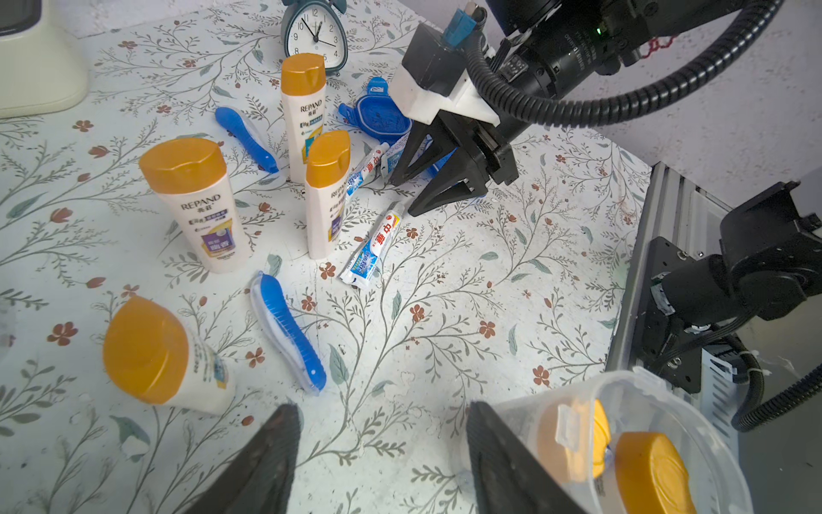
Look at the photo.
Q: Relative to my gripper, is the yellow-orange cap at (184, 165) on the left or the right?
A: Left
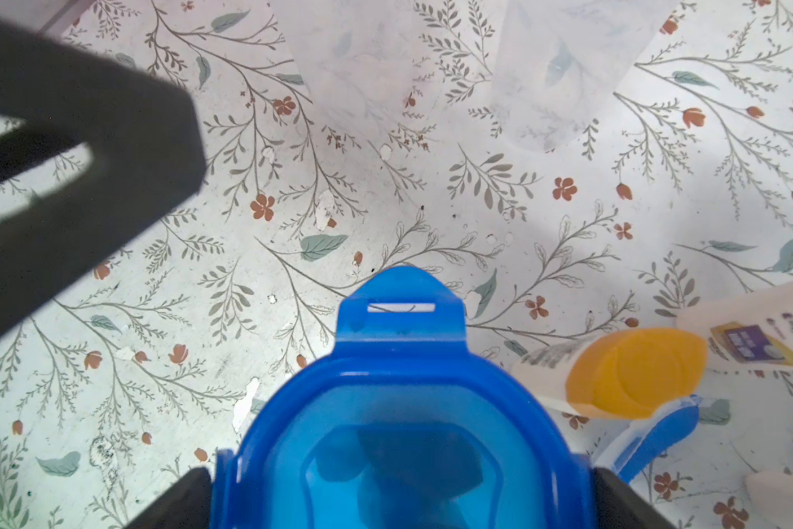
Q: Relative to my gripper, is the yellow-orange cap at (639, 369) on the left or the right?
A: Right
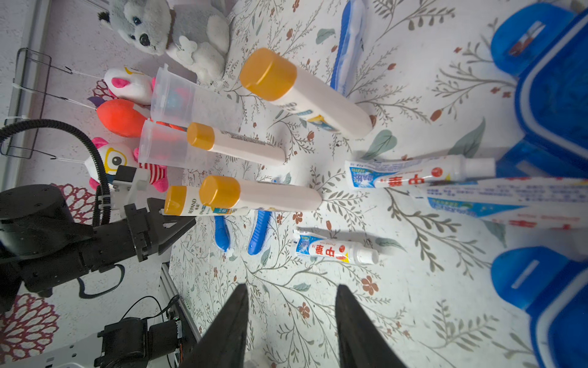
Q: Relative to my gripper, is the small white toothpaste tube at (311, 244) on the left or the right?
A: Right
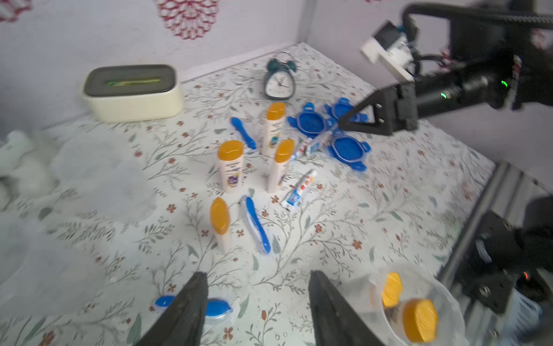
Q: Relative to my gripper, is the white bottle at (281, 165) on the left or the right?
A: Right
